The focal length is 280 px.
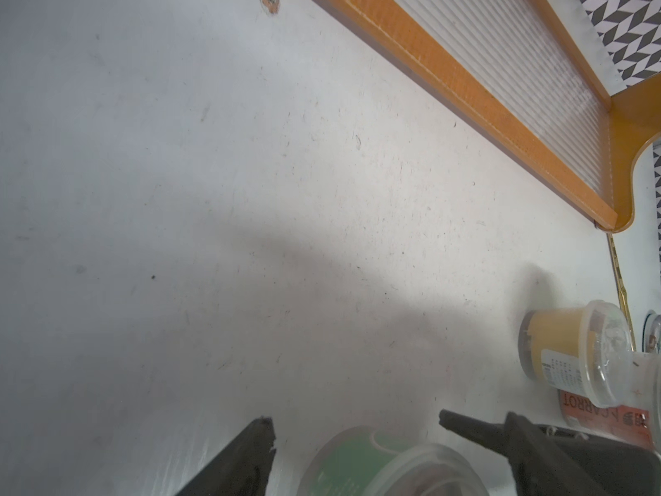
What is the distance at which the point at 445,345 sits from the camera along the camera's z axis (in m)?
0.191

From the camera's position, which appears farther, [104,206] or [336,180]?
[336,180]

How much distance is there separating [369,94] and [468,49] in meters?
0.120

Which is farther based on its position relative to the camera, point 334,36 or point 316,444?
point 334,36

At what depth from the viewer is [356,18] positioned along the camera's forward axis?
0.549 feet

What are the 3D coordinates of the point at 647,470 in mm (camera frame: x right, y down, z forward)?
(120, 79, 84)

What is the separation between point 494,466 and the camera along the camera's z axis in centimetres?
19.3

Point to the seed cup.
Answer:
(384, 466)

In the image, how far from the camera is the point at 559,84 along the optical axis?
308mm

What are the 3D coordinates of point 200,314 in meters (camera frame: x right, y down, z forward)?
(-0.055, 0.028, 0.129)

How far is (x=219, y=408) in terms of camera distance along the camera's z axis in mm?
126

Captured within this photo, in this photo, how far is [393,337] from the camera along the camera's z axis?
17.2 centimetres

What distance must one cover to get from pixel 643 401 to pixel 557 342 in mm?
90

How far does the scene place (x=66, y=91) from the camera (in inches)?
4.79

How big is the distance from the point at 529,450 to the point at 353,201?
13.8 cm

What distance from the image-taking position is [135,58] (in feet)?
0.437

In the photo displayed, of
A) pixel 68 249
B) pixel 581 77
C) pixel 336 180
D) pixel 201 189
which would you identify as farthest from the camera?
pixel 581 77

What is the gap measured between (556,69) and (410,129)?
10.42 inches
